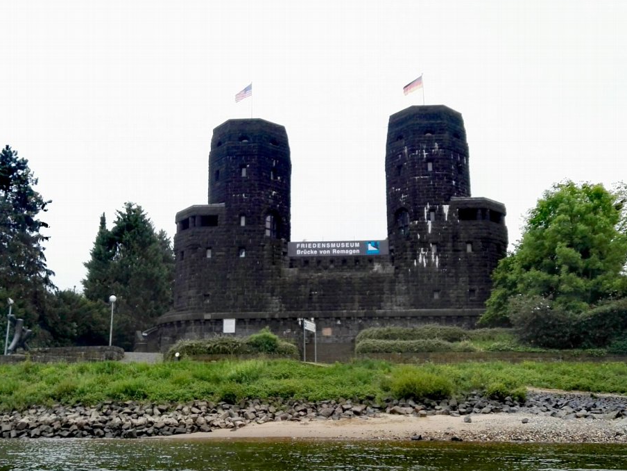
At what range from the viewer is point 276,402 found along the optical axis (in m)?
21.0

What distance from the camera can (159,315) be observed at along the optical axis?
5068cm

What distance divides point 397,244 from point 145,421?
2283 centimetres

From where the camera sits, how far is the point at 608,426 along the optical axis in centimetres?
1573

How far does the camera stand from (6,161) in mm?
42114

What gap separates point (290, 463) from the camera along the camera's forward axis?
11554 mm

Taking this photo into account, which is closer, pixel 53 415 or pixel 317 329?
pixel 53 415

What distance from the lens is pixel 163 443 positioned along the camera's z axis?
51.4 feet

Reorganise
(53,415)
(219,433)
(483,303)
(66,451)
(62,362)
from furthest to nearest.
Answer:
(483,303), (62,362), (53,415), (219,433), (66,451)

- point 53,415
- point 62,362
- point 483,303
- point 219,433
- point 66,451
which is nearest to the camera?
point 66,451

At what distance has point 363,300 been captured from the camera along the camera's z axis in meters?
37.6

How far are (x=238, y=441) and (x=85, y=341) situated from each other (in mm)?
30706

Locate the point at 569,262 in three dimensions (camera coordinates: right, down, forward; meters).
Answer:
(12.18, 1.27, 30.49)

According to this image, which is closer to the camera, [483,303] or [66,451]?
[66,451]

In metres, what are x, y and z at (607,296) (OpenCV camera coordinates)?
(13.88, 2.86, 30.21)

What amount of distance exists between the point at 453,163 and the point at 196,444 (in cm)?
2833

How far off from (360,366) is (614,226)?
654 inches

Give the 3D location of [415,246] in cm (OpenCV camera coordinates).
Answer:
(605, 64, 3803)

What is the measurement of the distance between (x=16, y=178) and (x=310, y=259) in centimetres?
1923

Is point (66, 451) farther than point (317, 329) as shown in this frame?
No

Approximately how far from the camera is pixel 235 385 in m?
22.4

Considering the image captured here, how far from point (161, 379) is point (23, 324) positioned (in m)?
13.2

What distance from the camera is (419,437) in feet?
49.6
